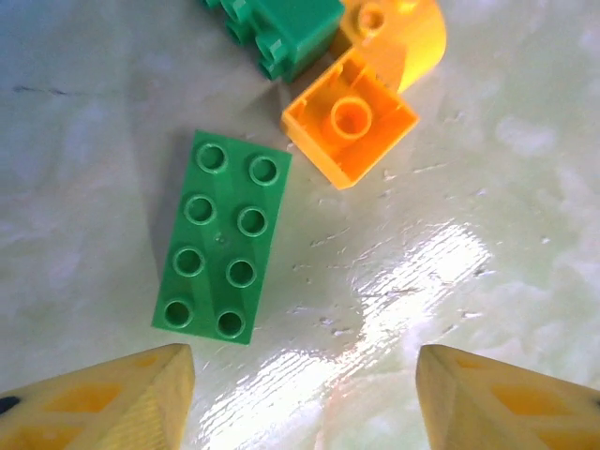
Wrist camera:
Would it be false to say the orange brick at <351, 126> is to the right of the flat green brick at <220, 246> from the camera's view?
Answer:
no
From the camera's view, would pushing the orange brick at <351, 126> on its right side make it slide toward the flat green brick at <220, 246>?
Answer:
yes
